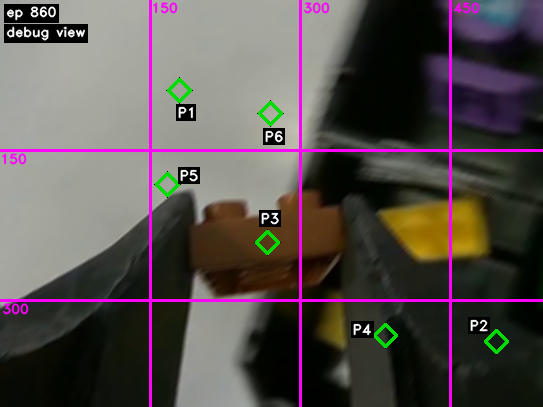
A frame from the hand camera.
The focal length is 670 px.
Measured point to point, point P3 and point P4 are 0.06 m apart.
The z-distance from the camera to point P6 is 0.49 m.
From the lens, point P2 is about 0.07 m away.
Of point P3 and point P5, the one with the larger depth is point P5.
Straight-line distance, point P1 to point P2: 0.49 m.
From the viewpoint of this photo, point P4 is 0.08 m away.
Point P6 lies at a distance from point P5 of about 0.11 m.
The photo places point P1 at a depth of 0.54 m.
